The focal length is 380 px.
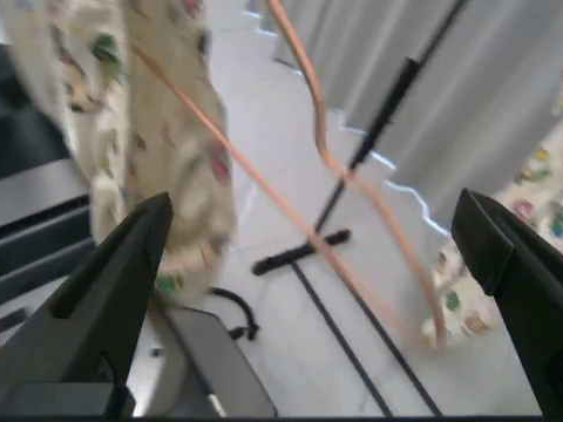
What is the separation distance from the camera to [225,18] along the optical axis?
2.08 m

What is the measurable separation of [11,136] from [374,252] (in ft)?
3.94

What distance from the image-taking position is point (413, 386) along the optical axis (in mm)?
1114

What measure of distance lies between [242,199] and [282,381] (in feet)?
2.07

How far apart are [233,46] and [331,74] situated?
55.2cm

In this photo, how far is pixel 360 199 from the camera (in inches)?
59.91

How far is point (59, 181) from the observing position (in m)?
0.36

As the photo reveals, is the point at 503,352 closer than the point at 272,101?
Yes

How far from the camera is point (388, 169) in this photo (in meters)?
1.67

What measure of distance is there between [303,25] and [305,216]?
38.93 inches

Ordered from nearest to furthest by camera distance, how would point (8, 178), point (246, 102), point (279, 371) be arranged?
point (8, 178), point (279, 371), point (246, 102)

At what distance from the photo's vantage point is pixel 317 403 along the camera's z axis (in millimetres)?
1022

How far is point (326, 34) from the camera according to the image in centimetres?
170.1

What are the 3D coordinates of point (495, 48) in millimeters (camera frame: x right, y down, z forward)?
(685, -520, 1191)

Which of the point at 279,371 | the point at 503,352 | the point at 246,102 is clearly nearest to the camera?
the point at 279,371

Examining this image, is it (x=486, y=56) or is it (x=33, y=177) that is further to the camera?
(x=486, y=56)

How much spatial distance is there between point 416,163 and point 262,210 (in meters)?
0.68

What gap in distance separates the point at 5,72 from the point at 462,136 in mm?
1374

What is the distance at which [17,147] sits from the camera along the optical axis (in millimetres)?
371

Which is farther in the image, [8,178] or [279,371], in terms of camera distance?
[279,371]

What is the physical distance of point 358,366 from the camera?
3.620 ft

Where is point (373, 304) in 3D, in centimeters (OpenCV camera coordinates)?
(30.5, 30.8, 125.2)

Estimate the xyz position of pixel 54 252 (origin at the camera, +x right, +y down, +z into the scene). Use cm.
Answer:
(-20.8, 3.8, 34.6)
